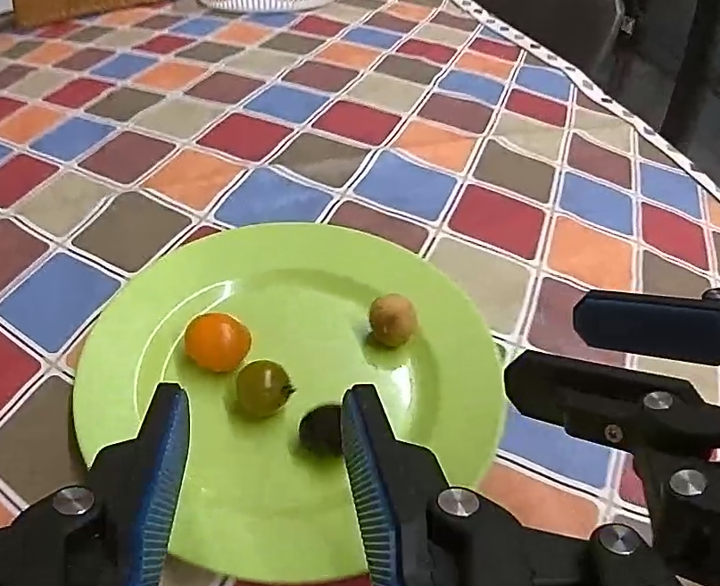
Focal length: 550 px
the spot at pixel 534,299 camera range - 0.34 meters
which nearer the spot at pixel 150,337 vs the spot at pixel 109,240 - the spot at pixel 150,337
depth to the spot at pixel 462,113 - 0.51 meters
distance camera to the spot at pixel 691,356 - 0.14 meters
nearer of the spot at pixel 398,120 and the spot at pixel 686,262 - the spot at pixel 686,262
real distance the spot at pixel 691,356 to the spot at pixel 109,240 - 0.35 meters
